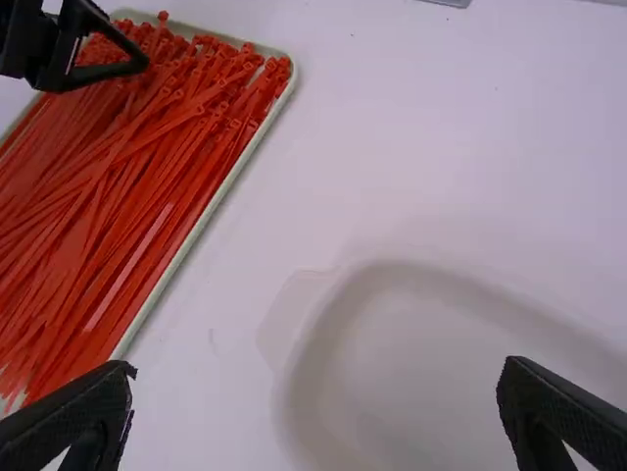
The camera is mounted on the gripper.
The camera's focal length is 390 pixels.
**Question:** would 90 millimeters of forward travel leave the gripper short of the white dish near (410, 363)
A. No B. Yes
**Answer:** B.

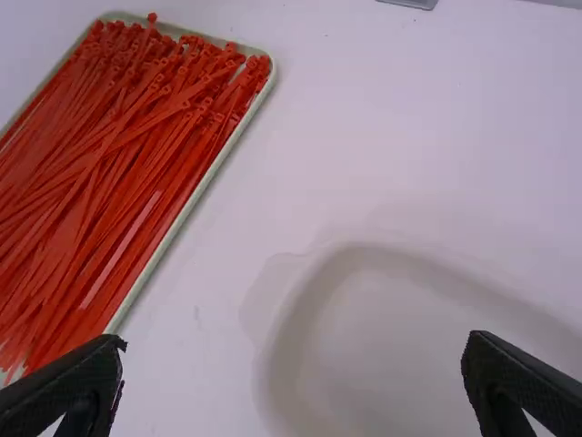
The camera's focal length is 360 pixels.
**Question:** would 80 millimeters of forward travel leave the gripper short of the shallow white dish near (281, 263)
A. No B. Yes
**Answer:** B.

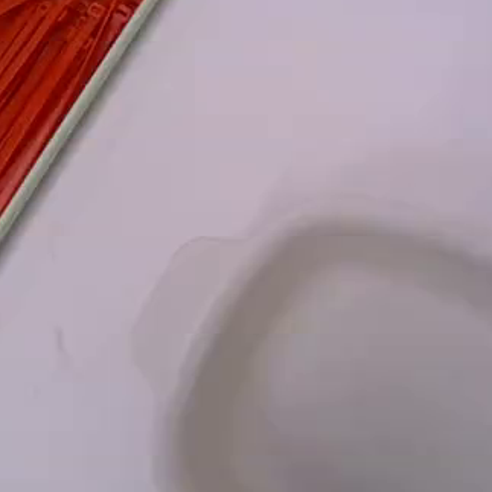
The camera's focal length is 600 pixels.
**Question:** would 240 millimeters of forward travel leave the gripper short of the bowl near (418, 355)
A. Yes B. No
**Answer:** B.

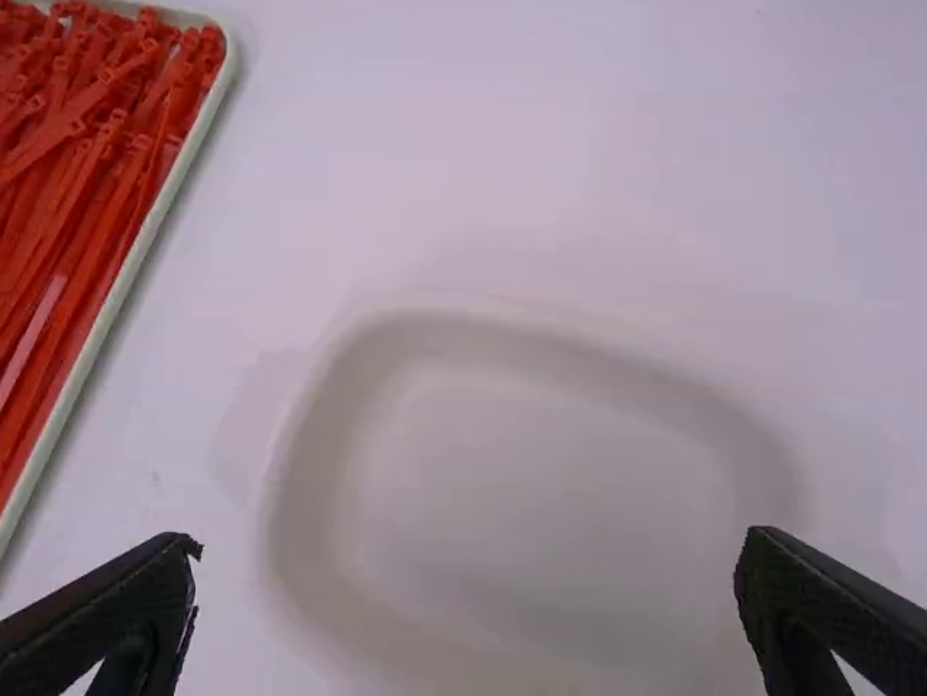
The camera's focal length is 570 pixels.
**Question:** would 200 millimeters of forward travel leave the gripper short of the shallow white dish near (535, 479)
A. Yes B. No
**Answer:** B.

